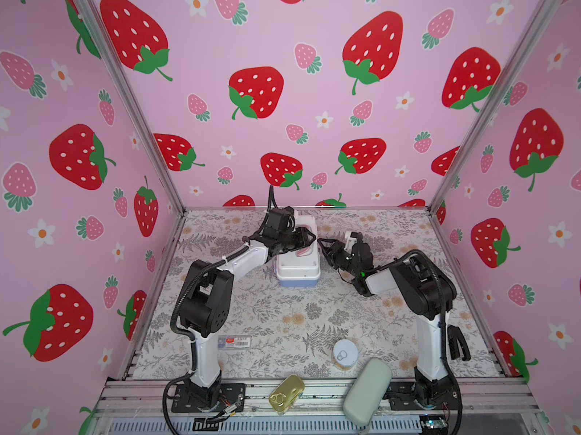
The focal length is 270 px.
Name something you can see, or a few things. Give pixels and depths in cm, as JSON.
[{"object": "aluminium front rail frame", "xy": [128, 406], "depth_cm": 75.1}, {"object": "gold sardine tin", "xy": [286, 394], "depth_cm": 72.2}, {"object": "grey green glasses case", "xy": [365, 396], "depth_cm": 73.0}]
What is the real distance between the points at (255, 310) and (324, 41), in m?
0.874
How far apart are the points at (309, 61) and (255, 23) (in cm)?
18.1
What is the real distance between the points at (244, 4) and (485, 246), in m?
1.068
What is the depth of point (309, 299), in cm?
95.5
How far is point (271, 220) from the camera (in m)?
0.764
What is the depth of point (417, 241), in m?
1.129
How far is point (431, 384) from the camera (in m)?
0.641
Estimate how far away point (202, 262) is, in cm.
55.3
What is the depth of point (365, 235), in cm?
114.2
